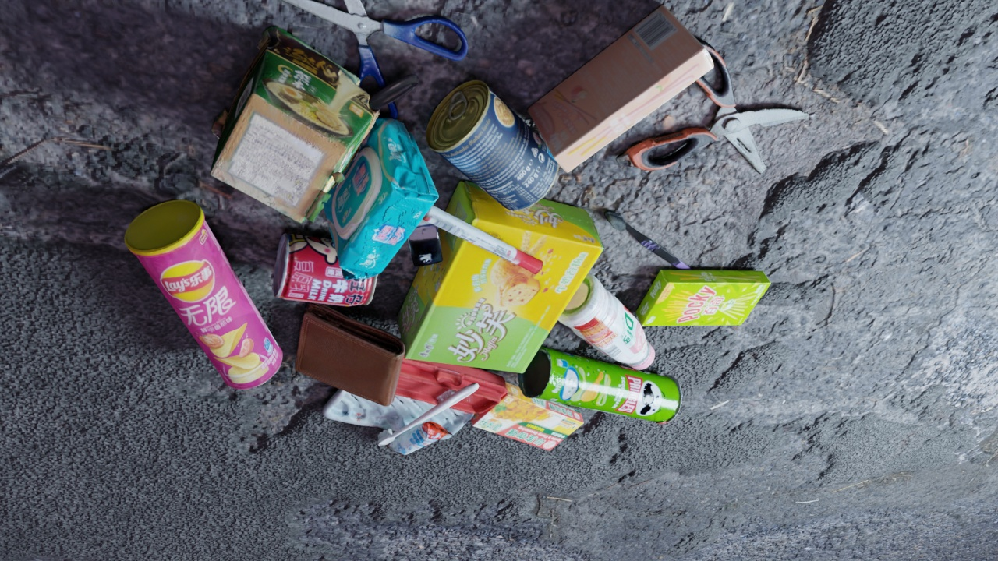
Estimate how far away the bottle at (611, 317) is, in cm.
90.0
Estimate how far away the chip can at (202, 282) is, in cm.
71.8
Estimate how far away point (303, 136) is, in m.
0.53
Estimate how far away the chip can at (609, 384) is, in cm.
97.7
